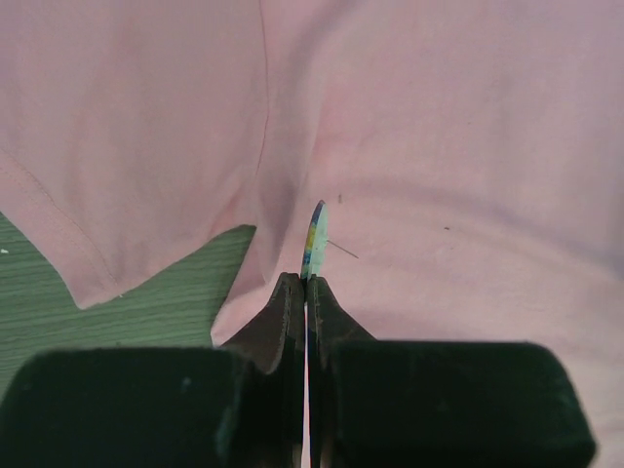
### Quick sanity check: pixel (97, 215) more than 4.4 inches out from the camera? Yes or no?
Yes

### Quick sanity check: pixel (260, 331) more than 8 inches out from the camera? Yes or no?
No

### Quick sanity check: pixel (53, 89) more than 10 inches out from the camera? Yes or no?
No

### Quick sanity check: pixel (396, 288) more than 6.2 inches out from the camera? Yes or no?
Yes

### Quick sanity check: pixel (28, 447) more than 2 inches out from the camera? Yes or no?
No

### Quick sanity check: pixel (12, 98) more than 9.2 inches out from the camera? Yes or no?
No

